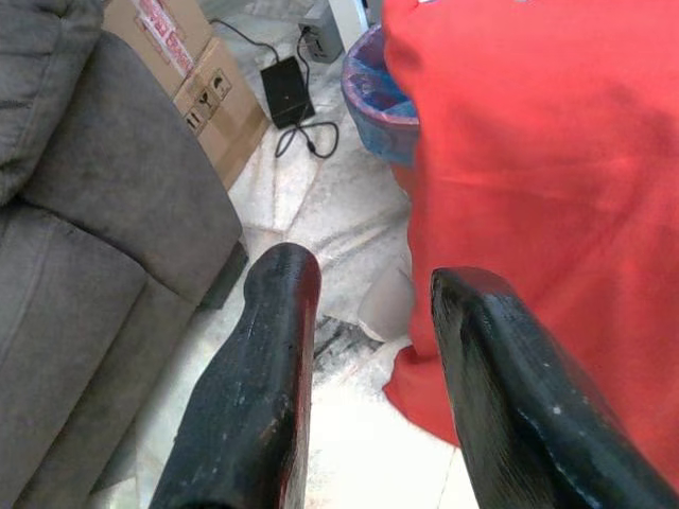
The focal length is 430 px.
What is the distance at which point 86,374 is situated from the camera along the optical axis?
547 millimetres

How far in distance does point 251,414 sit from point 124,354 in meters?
0.64

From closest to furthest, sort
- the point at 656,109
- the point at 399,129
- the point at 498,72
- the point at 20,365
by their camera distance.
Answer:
the point at 656,109 < the point at 498,72 < the point at 20,365 < the point at 399,129

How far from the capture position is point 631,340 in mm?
287

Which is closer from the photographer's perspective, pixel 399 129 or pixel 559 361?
pixel 559 361

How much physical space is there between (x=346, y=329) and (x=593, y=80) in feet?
1.82

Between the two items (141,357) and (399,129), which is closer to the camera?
(399,129)

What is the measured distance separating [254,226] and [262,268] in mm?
802

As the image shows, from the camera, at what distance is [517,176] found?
0.27 meters

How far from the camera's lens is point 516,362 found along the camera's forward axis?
0.06 meters

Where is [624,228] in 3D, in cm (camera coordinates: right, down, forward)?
(16.1, -1.5, 24.4)

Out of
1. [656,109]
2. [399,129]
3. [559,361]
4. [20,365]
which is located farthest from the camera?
[399,129]

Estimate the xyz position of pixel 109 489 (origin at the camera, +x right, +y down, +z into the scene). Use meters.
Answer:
(-0.386, 0.391, 0.709)

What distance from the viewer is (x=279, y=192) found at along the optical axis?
90.3 centimetres

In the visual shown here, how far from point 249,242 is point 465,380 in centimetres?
81.2

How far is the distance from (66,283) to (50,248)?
0.04 m

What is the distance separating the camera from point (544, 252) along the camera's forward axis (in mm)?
290

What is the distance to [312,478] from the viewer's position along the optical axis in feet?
2.06

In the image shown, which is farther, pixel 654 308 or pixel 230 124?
pixel 230 124

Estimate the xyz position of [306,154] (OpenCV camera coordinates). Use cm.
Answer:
(-7.9, -21.6, 93.4)

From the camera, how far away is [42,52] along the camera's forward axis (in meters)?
0.41

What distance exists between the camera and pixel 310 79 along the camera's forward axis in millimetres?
1048

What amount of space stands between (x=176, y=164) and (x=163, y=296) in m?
0.20
